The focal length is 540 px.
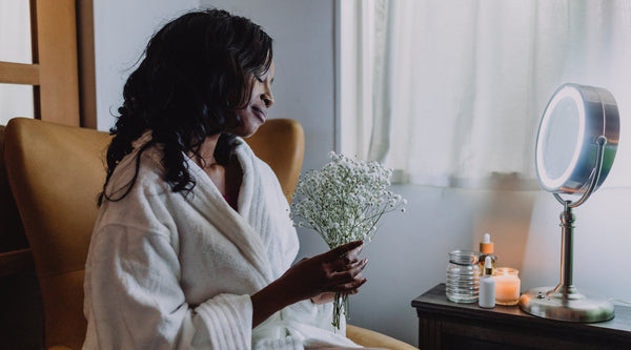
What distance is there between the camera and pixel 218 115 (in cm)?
101

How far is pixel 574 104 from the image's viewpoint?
49.3 inches

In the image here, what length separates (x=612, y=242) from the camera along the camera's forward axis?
1.44 m

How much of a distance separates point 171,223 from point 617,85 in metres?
1.16

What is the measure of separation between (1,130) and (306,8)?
1.03 metres

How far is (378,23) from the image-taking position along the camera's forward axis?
1730mm

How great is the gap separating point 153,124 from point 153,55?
0.14 meters

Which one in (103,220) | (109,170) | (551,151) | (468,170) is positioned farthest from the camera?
(468,170)

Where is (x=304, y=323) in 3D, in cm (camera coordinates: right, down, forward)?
(-2, 31, 111)

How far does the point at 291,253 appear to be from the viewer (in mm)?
1252

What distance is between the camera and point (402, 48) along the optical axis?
5.52ft

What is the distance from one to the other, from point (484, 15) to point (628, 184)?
603 mm

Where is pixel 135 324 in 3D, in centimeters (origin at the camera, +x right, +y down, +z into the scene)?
(-29, 24, 86)

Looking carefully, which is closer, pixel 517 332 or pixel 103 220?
pixel 103 220

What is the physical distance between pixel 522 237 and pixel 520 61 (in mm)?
498

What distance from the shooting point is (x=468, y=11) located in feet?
5.15

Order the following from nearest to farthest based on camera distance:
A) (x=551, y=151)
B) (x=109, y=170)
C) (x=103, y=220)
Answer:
(x=103, y=220), (x=109, y=170), (x=551, y=151)

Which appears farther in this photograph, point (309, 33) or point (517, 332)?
point (309, 33)

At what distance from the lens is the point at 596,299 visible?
1280 mm

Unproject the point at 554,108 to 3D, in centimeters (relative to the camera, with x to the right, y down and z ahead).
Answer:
(59, -16, 133)

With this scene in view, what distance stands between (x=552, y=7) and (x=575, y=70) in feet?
0.60

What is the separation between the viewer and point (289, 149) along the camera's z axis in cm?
161

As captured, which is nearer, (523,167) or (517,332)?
(517,332)
